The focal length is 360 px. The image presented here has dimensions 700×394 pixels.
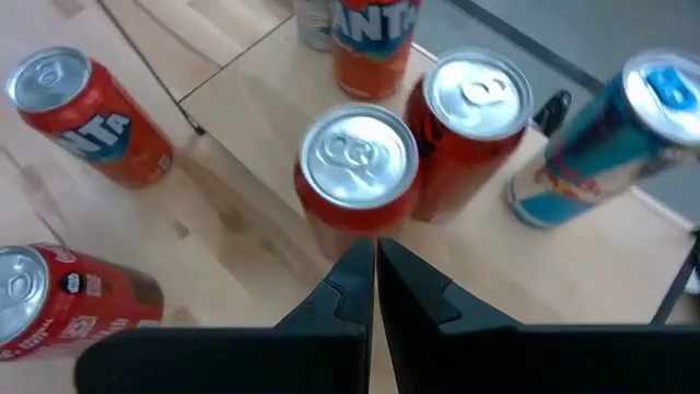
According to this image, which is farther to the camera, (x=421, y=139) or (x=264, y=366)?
(x=421, y=139)

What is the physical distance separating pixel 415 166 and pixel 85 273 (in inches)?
7.92

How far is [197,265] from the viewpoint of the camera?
0.31 meters

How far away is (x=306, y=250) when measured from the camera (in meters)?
0.32

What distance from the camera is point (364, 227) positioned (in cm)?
16.5

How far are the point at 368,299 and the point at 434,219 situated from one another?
20.9cm

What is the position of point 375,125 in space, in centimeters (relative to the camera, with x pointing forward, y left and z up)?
(17.2, -1.3, 3.3)

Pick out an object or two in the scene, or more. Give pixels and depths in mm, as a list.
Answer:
- blue can [613, 143]: 175 mm
- orange Fanta can [89, 109]: 242 mm
- red can [358, 169]: 162 mm
- Coca-Cola can [470, 109]: 173 mm

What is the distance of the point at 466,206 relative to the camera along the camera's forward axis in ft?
0.86

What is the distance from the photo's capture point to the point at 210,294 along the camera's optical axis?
0.30 metres

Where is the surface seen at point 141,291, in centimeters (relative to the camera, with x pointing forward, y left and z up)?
(26.5, 15.5, -7.3)

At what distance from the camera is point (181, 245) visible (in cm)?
31.9

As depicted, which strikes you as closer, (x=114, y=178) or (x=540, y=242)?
(x=540, y=242)

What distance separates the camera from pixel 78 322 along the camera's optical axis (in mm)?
201

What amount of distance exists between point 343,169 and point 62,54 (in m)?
0.23

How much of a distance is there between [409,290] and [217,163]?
0.32 m

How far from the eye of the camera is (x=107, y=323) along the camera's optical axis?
224mm
